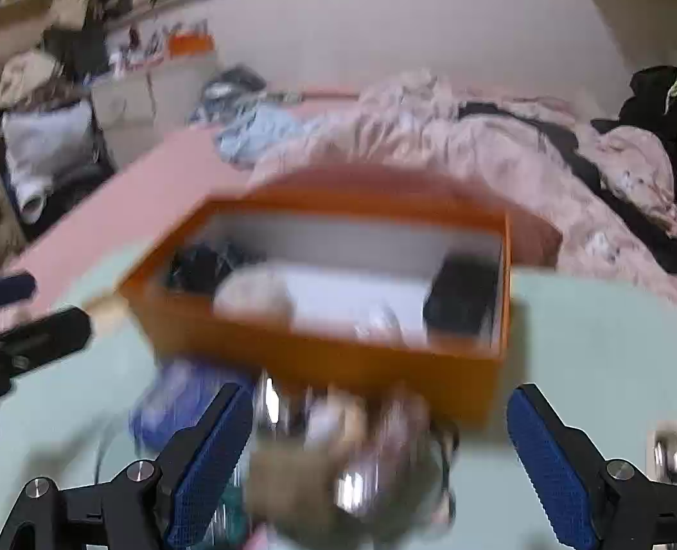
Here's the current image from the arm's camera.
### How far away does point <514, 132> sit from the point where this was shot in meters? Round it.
0.59 meters

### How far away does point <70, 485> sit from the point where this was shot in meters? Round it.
0.18 meters

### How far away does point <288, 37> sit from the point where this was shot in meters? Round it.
1.31 meters

